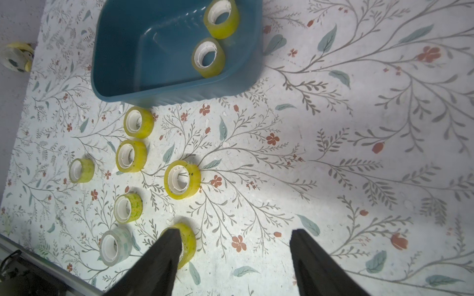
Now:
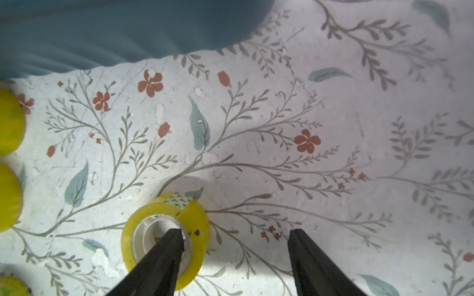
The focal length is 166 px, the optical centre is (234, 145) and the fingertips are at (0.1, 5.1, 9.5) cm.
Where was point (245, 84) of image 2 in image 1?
[245, 110]
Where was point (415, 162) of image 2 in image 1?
[330, 153]
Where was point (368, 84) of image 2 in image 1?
[305, 112]
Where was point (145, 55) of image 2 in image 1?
[204, 98]
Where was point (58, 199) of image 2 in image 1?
[160, 159]
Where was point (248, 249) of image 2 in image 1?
[239, 192]
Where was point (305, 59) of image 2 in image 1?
[274, 99]
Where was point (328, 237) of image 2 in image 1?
[280, 191]
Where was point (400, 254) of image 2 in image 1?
[321, 205]
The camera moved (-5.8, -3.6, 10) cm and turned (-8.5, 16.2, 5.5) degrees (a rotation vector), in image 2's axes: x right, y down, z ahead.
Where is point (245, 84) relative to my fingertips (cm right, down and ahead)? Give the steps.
In image 1: (245, 110)
Lens distortion: small
Corrected for the turn = (245, 110) rotated by (8.5, -16.2, -5.5) degrees = (192, 83)
Shift in x = 192 - 245 = -53 px
Pixels from centre = 192 - 234 = -42 px
Depth = (focal length · move right - pixels from centre · move ahead) / shift = (166 · (-5.8) - (-42) · 10) / (-53) = (-962.8 - (-420)) / (-53) = -542.8 / (-53) = 10.2 cm
Right of the camera ≈ 0.7 cm
Down from the camera ≈ -3.5 cm
From the fingertips = (right, down, depth) - fingertips = (0.7, -3.5, 10.2) - (0.1, 5.1, 9.5) = (0.6, -8.6, 0.7) cm
Between the fingers? no
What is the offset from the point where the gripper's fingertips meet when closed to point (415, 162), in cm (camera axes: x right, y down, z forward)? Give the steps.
In image 1: (330, 153)
Lens distortion: small
Corrected for the turn = (330, 153) rotated by (8.5, -16.2, -5.5) degrees = (275, 122)
Shift in x = 275 - 415 = -140 px
Pixels from centre = 275 - 234 = 41 px
Depth = (focal length · move right - pixels from centre · move ahead) / shift = (166 · (-5.8) - 41 · 10) / (-140) = (-962.8 - 410) / (-140) = -1372.8 / (-140) = 9.8 cm
Right of the camera = (x - centre x) · depth / focal length = (415 - 234) · 9.8 / 166 = 10.7 cm
Down from the camera = (y - centre y) · depth / focal length = (162 - 145) · 9.8 / 166 = 1.0 cm
From the fingertips = (right, down, depth) - fingertips = (10.7, 1.0, 9.8) - (0.1, 5.1, 9.5) = (10.6, -4.1, 0.3) cm
Between the fingers? no
